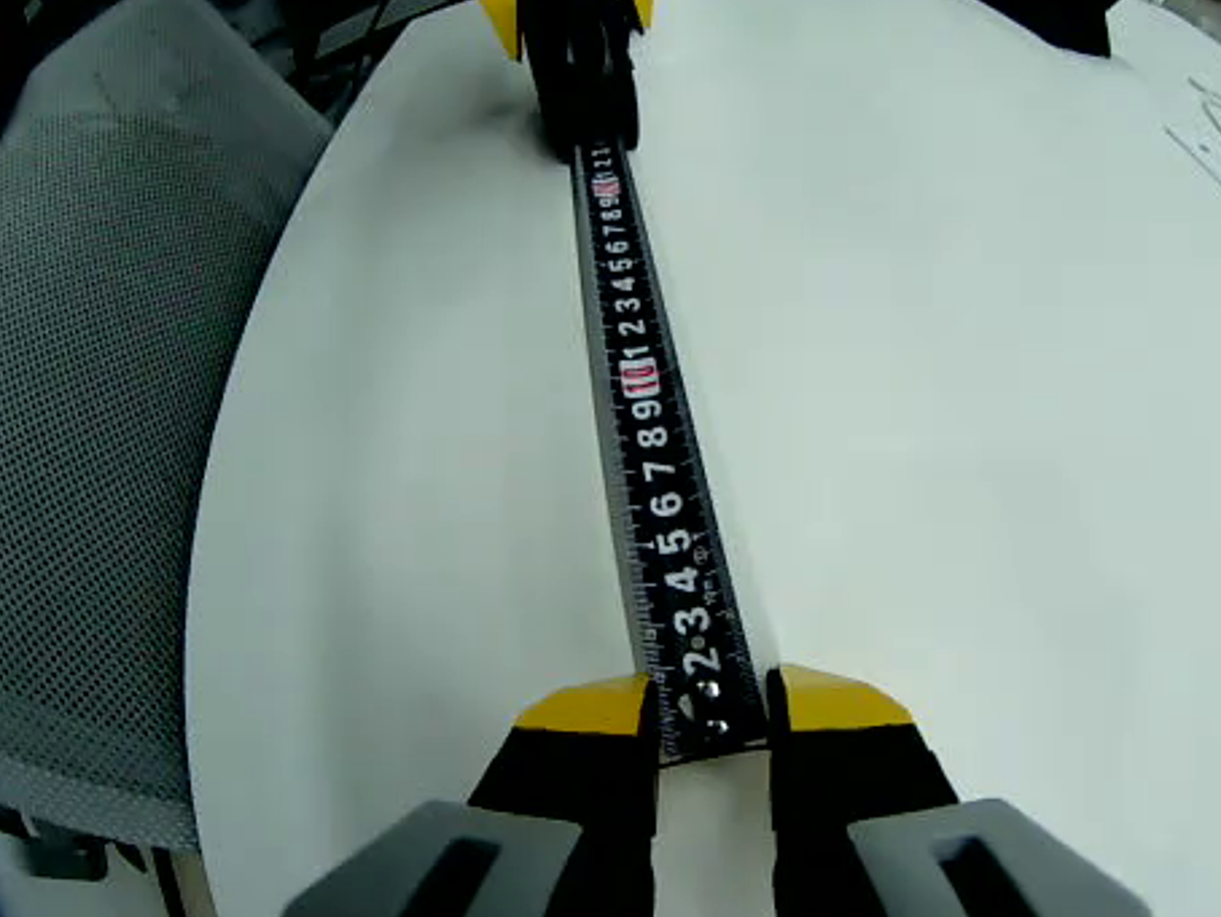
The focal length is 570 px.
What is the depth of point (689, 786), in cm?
11.4
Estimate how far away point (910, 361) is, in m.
0.176
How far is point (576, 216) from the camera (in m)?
0.223
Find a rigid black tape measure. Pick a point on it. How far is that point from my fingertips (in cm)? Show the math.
Where the fingertips would meet: pixel (713, 668), depth ≈ 12.5 cm
Rigid black tape measure: pixel (689, 641), depth ≈ 12.1 cm
Ahead = object depth - fingertip depth = 12.1 - 12.5 = -0.4 cm
Right of the fingertips ≈ -0.6 cm
Down from the fingertips ≈ -0.9 cm
Straight-line distance = sqrt(ahead^2 + right^2 + down^2) = sqrt((-0.4)^2 + (-0.6)^2 + (-0.9)^2) = 1.2 cm
